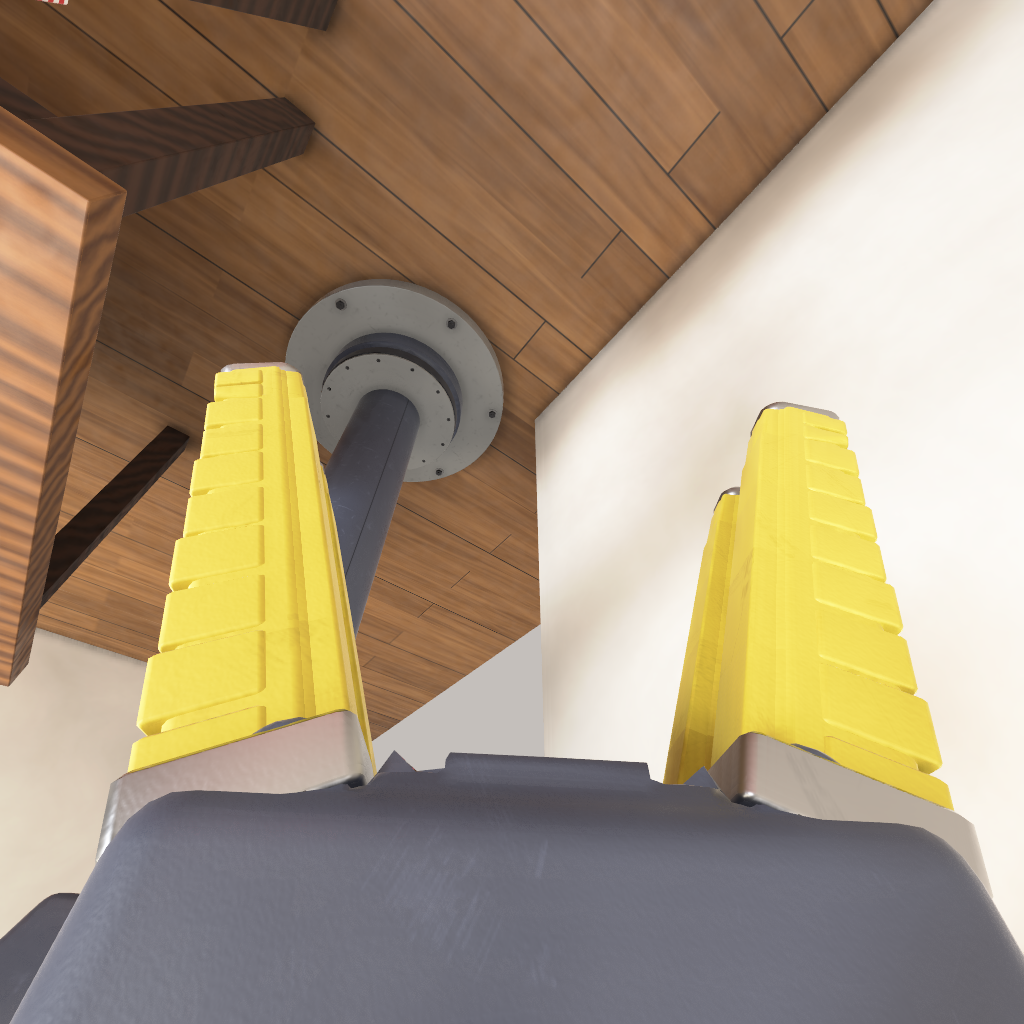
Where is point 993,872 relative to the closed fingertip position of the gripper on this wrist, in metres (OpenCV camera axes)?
(0.292, 0.241, 0.153)

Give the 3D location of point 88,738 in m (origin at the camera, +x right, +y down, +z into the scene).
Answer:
(-1.676, 0.897, 1.919)

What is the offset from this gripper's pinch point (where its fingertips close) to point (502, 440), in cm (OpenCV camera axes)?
(-3.2, -18.0, 121.0)

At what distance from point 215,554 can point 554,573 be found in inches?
31.56

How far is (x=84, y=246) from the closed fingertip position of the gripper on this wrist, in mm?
491

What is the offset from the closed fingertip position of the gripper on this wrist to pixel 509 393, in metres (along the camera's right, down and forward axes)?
(-0.012, -0.288, 1.113)

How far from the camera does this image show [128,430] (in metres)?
1.358

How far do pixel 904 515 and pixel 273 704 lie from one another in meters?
0.541

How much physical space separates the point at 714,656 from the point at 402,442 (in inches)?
38.11

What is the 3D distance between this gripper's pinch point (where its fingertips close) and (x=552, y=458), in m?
0.964

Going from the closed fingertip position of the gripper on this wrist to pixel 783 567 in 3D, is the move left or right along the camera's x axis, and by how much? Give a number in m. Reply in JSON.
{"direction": "right", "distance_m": 0.043}

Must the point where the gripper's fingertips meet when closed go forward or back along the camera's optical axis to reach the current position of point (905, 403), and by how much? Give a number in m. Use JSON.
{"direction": "forward", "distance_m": 0.344}

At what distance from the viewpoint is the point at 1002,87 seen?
22.95 inches

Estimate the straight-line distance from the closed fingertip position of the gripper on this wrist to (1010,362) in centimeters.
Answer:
53.3

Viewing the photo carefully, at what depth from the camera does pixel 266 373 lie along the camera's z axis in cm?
12.1

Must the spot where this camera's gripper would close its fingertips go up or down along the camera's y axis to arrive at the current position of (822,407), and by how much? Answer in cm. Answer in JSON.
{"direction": "up", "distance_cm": 10.3}

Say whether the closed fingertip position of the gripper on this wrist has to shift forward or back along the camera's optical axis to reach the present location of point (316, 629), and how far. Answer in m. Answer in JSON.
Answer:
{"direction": "back", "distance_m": 0.076}

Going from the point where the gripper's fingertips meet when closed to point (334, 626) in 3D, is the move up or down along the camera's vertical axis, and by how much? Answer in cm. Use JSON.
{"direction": "down", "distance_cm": 3.6}

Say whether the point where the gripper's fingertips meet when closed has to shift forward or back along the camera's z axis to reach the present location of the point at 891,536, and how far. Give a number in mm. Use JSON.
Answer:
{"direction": "forward", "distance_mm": 294}

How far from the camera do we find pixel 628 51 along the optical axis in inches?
32.47
